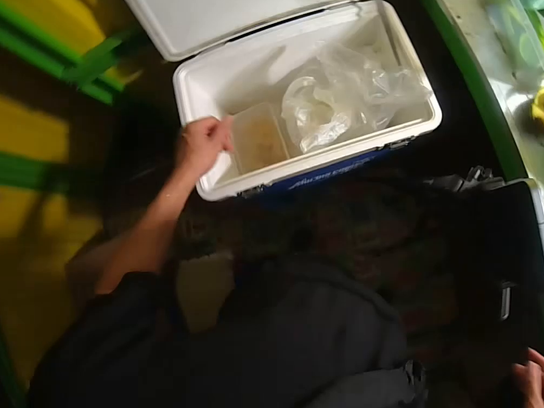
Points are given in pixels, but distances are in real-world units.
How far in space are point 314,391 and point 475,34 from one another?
2.083 ft

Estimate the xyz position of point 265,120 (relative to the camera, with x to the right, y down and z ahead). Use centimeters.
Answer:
(-1.9, -20.6, 81.0)

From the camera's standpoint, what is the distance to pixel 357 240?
137.4 centimetres

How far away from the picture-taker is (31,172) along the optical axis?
1144mm

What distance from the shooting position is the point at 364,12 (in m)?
0.61

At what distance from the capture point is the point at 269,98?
2.724ft

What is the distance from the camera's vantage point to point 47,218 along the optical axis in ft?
3.90

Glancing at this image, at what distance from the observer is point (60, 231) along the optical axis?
126.7 cm

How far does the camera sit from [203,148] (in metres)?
0.53

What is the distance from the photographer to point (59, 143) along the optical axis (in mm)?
1346

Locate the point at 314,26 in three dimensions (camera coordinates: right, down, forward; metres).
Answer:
(0.079, -0.377, 0.636)

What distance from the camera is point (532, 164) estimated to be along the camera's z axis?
1.489ft

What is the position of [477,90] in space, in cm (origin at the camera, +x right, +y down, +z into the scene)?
(38.2, -22.1, 52.2)
